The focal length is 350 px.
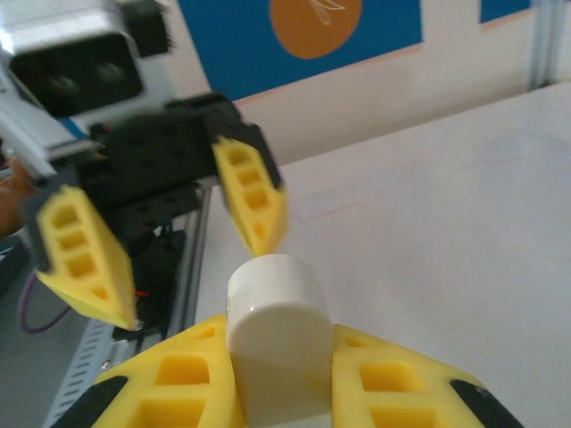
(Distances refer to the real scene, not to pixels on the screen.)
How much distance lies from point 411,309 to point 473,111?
486 mm

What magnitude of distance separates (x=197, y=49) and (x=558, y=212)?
23.30 inches

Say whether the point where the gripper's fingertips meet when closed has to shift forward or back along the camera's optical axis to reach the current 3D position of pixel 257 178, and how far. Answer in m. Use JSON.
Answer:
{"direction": "forward", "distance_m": 0.080}

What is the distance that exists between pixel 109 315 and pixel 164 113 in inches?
4.18

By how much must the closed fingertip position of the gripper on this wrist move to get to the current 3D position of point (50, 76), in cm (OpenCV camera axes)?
(-8.8, -8.5, 3.5)

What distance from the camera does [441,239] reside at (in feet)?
1.344

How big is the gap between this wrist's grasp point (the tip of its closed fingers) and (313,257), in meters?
0.353

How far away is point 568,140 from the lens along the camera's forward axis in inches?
19.70

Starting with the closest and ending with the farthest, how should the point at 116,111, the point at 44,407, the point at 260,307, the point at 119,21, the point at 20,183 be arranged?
the point at 260,307 < the point at 119,21 < the point at 116,111 < the point at 44,407 < the point at 20,183

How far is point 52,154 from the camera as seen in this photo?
173mm

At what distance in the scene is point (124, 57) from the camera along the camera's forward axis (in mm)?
136

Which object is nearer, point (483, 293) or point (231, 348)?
point (231, 348)

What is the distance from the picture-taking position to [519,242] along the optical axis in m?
0.374

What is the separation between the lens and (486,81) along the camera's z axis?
715 millimetres

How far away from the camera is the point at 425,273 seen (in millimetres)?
375

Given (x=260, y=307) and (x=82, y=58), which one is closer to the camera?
(x=260, y=307)

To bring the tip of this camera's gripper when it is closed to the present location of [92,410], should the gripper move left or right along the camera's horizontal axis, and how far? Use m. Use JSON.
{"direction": "left", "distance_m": 0.031}

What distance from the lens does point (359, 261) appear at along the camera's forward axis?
41.5 cm

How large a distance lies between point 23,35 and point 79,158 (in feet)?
0.230

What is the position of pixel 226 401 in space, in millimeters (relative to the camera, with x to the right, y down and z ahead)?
(-10, 31, 58)

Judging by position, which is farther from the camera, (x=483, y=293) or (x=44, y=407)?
(x=44, y=407)

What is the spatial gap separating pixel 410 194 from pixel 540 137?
0.229 metres

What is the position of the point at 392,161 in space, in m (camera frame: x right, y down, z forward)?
(0.181, -0.087, 0.584)

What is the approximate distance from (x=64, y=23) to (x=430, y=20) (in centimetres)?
69.0

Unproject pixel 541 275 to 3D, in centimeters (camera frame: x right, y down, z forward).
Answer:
(24.9, 5.9, 33.5)

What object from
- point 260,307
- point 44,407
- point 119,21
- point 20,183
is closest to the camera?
point 260,307

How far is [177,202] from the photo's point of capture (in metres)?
0.214
